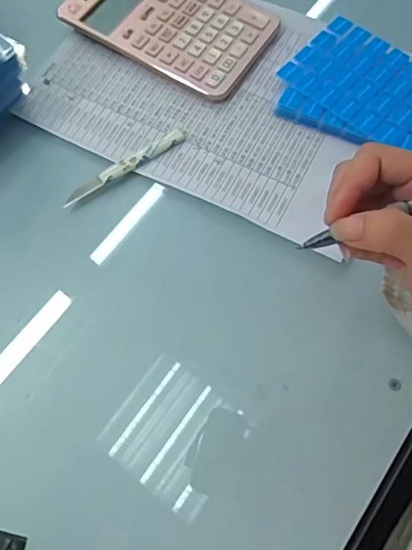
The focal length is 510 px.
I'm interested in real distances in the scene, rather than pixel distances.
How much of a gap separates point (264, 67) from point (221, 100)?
2.09 inches

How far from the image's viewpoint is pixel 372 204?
0.300 meters

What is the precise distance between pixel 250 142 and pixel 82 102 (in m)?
0.146

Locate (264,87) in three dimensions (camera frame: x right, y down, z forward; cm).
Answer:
(4.9, -15.8, 42.2)

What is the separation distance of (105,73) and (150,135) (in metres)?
0.080

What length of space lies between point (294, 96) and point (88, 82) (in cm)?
17.6

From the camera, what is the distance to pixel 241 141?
0.404 m

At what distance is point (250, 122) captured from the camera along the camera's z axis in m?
0.410

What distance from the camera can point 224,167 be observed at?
0.398m

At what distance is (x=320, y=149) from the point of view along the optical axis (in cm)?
40.3

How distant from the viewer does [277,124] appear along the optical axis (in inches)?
16.09

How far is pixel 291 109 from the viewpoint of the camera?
0.404 metres

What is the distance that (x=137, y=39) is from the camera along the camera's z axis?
0.425m

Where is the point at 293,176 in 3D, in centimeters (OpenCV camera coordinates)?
(6.7, -7.7, 39.4)

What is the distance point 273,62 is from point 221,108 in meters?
0.067

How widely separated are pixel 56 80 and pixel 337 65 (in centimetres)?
23.8

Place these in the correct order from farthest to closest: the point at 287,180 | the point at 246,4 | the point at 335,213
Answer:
the point at 246,4 > the point at 287,180 > the point at 335,213

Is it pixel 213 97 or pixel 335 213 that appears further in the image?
pixel 213 97

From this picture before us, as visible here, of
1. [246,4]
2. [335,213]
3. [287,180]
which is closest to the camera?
[335,213]

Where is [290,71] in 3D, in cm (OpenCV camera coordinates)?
(7.0, -16.9, 41.5)

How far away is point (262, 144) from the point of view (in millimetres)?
402

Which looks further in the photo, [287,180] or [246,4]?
[246,4]

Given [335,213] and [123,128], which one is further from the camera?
[123,128]
